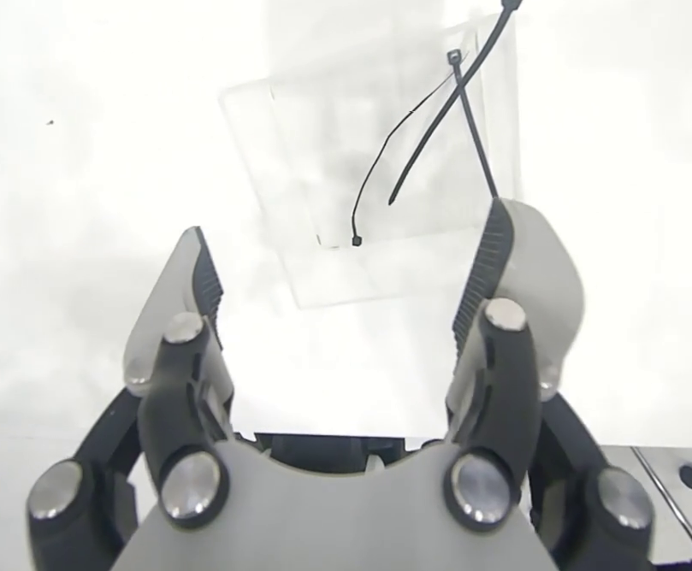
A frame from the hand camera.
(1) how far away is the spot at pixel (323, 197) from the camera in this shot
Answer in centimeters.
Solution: Approximately 18.0 centimeters.
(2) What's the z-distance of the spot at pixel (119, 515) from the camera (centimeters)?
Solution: Approximately 7.7 centimeters.
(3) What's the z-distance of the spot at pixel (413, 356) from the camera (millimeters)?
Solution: Approximately 237 millimeters.
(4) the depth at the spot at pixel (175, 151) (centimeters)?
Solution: Approximately 17.5 centimeters.
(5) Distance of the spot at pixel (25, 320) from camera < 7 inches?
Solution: No.
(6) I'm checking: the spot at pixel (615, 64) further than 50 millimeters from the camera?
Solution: Yes.
